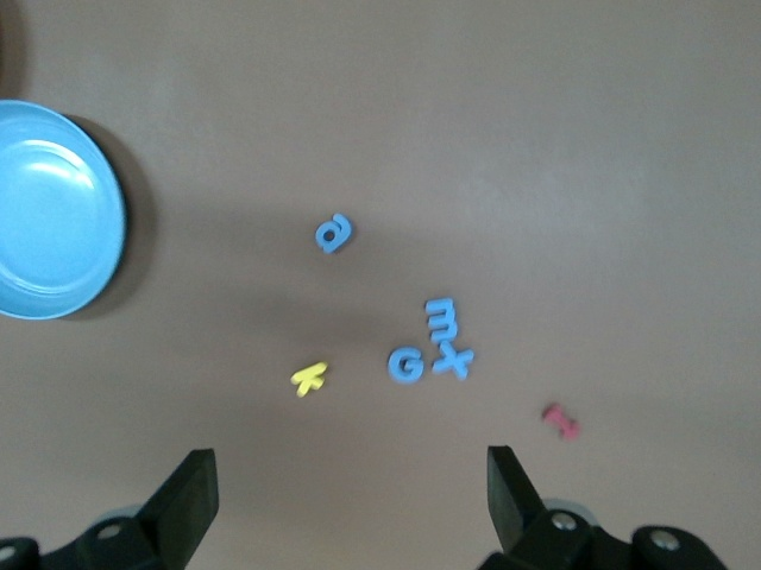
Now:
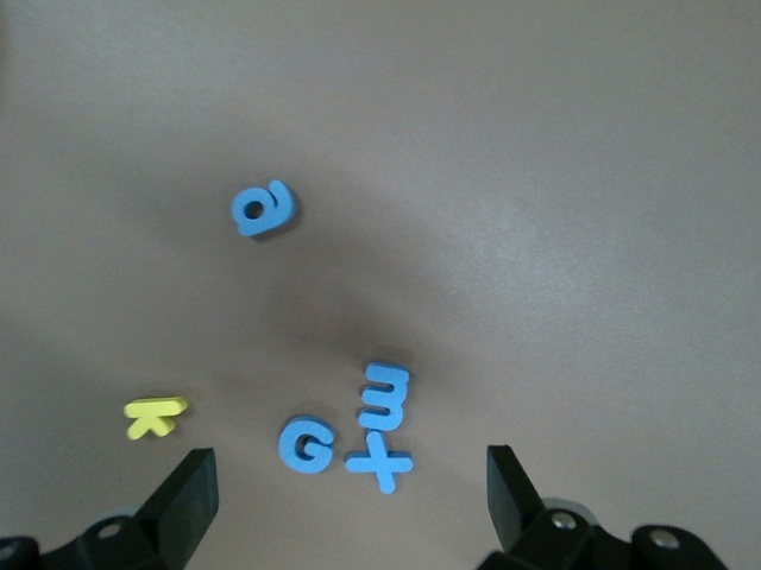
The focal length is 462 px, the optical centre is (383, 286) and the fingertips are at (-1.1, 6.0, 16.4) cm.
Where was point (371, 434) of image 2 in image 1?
[442, 343]
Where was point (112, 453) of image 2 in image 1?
[292, 409]
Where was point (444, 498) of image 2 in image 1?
[500, 369]
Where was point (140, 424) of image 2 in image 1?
[304, 385]
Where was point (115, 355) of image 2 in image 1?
[275, 350]
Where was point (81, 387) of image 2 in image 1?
[261, 376]
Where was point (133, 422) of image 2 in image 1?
[299, 385]
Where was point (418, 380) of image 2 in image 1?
[460, 302]
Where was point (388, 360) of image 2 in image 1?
[437, 296]
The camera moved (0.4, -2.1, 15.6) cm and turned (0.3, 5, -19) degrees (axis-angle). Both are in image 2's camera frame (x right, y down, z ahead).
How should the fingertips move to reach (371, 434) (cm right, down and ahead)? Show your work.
Same point in image 1: (442, 343)
Lens distortion: small
Corrected for the turn = (442, 343) rotated by (-0.3, -5, 19) degrees = (380, 355)
Disparity in y = 355 − 434 = -79 px
Pixels from centre = 355 − 286 = 69 px
Depth = (focal length × move down − pixels from centre × move ahead) / disparity = (462 × (-2.1) − 69 × 15.6) / (-79) = (-970.2 − 1076.4) / (-79) = -2046.6 / (-79) = 25.9 cm
Right of the camera = (x − centre x) × depth / focal length = (371 − 383) × 25.9 / 462 = -0.7 cm
Down from the camera = (y − centre y) × depth / focal length = (434 − 286) × 25.9 / 462 = 8.3 cm
Offset = (right, down, depth) − fingertips = (-0.7, 8.3, 25.9) − (-1.1, 6.0, 16.4) = (0.4, 2.3, 9.5) cm
Would the fingertips close on that exact spot? no
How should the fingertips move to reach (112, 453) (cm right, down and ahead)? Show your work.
Same point in image 1: (292, 409)
Lens distortion: small
Corrected for the turn = (292, 409) rotated by (-0.3, -5, 19) degrees = (213, 371)
Disparity in x = 213 − 112 = 101 px
Pixels from centre = 213 − 383 = -170 px
Depth = (focal length × move right − pixels from centre × move ahead) / disparity = (462 × 0.4 − (-170) × 15.6) / 101 = (184.8 − (-2652)) / 101 = 2836.8 / 101 = 28.1 cm
Right of the camera ≈ -16.7 cm
Down from the camera ≈ 10.3 cm
Offset = (right, down, depth) − fingertips = (-16.7, 10.3, 28.1) − (-1.1, 6.0, 16.4) = (-15.6, 4.3, 11.7) cm
Would the fingertips close on that exact spot? no
